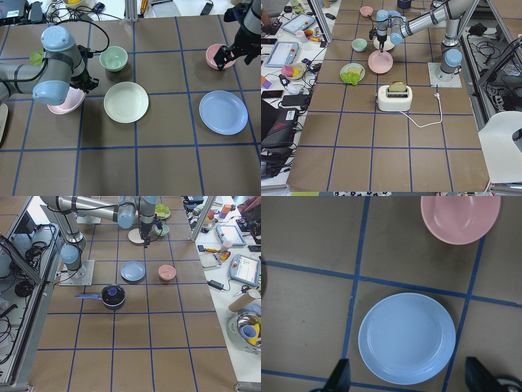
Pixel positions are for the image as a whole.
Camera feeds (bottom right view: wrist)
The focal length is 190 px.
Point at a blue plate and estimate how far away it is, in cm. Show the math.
Location: (406, 338)
Edges: (358, 338), (455, 338)
Size in pixels = 455 - 358 = 97 px
Actual size ~ 20.3 cm
Depth = focal length * actual size / size in pixels = 190 * 20.3 / 97 = 39.8 cm
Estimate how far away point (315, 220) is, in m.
0.366
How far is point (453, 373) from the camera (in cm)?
43.4
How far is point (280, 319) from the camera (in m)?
0.397
